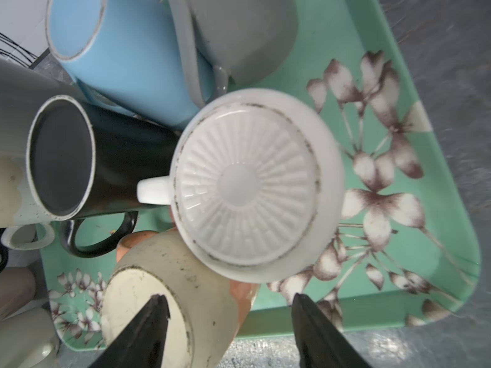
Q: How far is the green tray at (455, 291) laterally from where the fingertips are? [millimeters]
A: My estimate is 138 mm right.
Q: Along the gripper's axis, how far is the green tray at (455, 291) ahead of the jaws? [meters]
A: Close to 0.022 m.
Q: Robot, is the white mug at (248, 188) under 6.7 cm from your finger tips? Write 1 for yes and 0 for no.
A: 1
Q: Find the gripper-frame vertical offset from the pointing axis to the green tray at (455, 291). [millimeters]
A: The gripper should go 22 mm down.
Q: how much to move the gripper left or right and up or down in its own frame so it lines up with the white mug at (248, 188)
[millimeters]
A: It's 10 mm right and 43 mm up in the gripper's frame.
